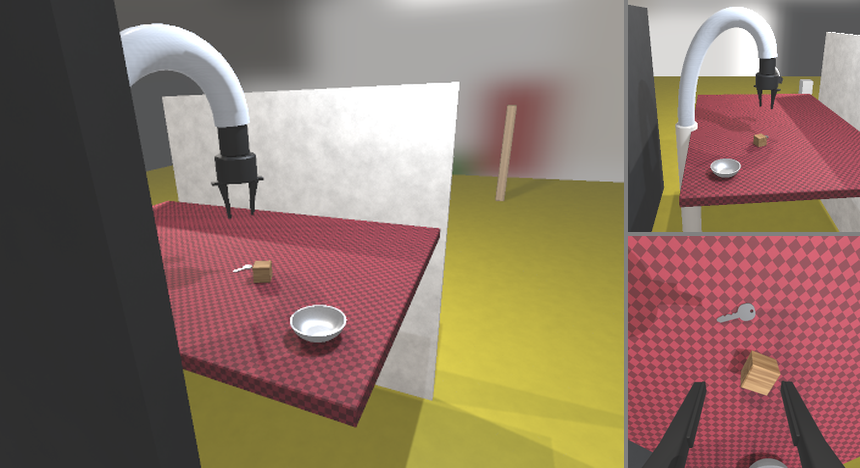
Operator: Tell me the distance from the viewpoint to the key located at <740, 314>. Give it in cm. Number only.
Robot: 20.7
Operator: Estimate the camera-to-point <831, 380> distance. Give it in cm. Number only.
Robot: 25.7
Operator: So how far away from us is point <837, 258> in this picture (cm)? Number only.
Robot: 18.2
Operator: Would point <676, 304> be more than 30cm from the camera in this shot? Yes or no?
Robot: No
